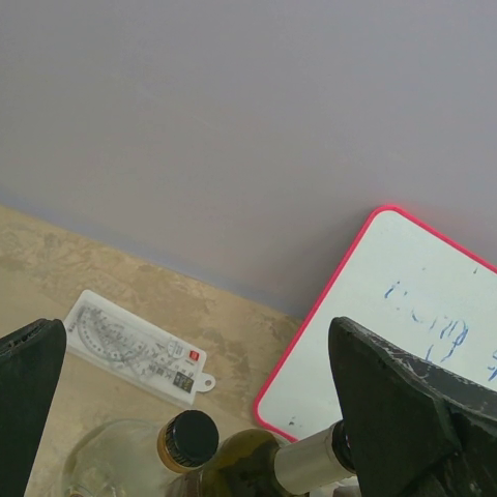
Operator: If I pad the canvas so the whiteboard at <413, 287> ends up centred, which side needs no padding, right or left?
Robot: left
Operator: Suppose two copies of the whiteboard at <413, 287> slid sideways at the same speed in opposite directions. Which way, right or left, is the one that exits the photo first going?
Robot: right
